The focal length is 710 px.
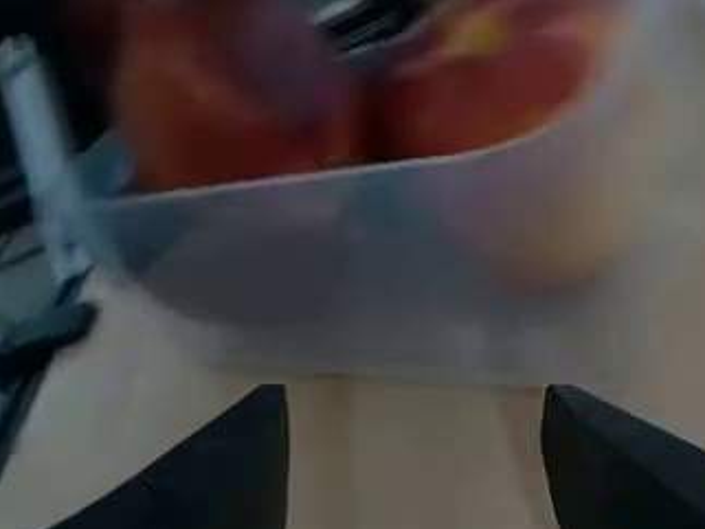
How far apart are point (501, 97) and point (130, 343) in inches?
7.96

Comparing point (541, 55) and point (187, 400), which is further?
point (187, 400)

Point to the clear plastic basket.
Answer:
(372, 222)

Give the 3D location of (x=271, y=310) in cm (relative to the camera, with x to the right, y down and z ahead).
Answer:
(-2.4, 1.4, 21.4)

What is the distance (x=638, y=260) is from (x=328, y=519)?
0.398 feet

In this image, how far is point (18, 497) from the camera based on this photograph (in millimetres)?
261

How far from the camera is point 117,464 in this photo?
9.85 inches

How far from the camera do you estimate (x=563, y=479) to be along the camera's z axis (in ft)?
0.315

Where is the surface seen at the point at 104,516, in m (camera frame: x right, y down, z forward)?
(-0.023, 0.023, 0.064)

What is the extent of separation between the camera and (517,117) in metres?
0.180

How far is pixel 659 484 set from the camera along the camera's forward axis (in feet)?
0.236

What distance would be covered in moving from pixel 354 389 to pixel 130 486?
0.161 metres

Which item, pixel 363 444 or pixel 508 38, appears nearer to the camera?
pixel 508 38

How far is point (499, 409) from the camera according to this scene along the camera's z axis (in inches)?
7.78

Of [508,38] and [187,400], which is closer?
[508,38]

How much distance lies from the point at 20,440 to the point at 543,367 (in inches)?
8.41

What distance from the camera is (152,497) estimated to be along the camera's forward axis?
6.8 cm

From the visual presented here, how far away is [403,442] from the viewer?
203 millimetres
